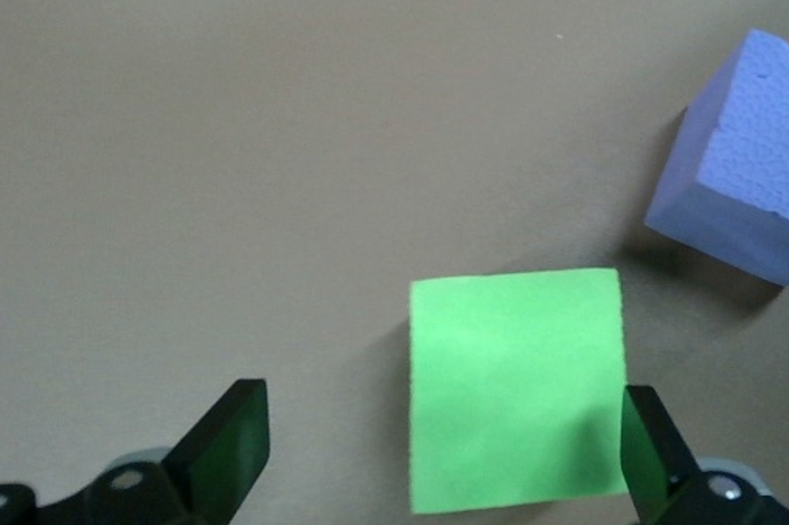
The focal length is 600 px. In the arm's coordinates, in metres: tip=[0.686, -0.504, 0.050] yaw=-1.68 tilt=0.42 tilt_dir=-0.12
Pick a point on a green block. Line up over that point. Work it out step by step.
Green block: pixel (517, 367)
Going straight down, the gripper lands at: (445, 414)
Gap right in the image ≈ 0.020 m
Gap up in the image ≈ 0.011 m
Image right, in the arm's axes = (cos(yaw), sin(yaw)) = (cos(-1.68), sin(-1.68)) = (-0.109, -0.994)
Image up, in the arm's axes = (-sin(yaw), cos(yaw)) = (0.994, -0.109)
Move = gap right × image right + gap up × image up = 0.020 × (-0.109, -0.994) + 0.011 × (0.994, -0.109) = (0.009, -0.021) m
Target = tip + move = (0.686, -0.504) + (0.009, -0.021) = (0.695, -0.525) m
Distance to move = √(0.009² + (-0.021)²) = 0.023 m
Already lined up (within 0.02 m)? 0.023 ≥ 0.02, so no
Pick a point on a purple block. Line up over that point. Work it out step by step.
Purple block: pixel (780, 179)
Going straight down, the gripper lands at: (445, 414)
Gap right in the image ≈ 0.100 m
Gap up in the image ≈ 0.064 m
Image right, in the arm's axes = (cos(yaw), sin(yaw)) = (cos(-1.68), sin(-1.68)) = (-0.109, -0.994)
Image up, in the arm's axes = (-sin(yaw), cos(yaw)) = (0.994, -0.109)
Move = gap right × image right + gap up × image up = 0.100 × (-0.109, -0.994) + 0.064 × (0.994, -0.109) = (0.053, -0.106) m
Target = tip + move = (0.686, -0.504) + (0.053, -0.106) = (0.739, -0.610) m
Distance to move = √(0.053² + (-0.106)²) = 0.119 m
Already lined up (within 0.02 m)? 0.119 ≥ 0.02, so no
